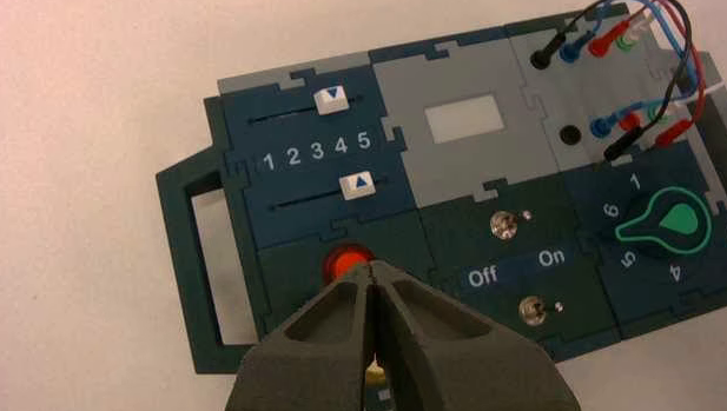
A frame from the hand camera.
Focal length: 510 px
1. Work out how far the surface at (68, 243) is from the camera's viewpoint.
About 32.2 cm from the camera.
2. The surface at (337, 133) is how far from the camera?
That's 31.5 cm.
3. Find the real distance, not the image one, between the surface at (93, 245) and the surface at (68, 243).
That's roughly 1.6 cm.
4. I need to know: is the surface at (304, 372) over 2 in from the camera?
Yep.
